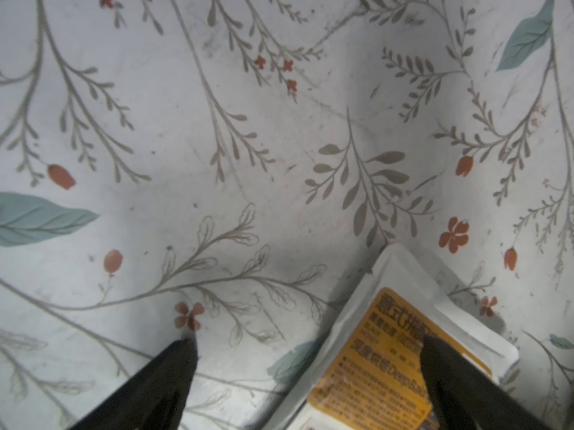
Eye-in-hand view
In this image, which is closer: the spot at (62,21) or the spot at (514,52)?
the spot at (62,21)
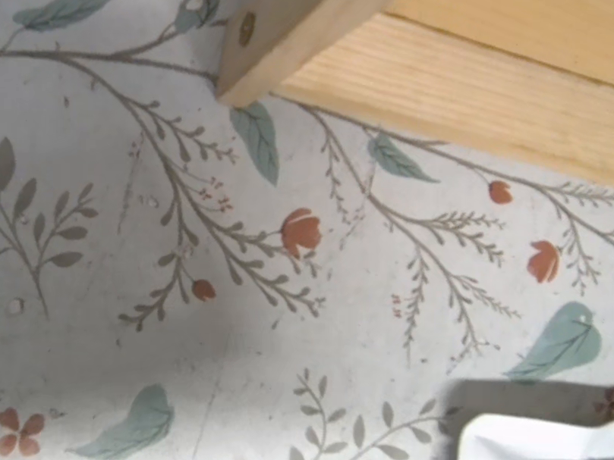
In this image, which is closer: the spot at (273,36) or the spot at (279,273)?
the spot at (273,36)
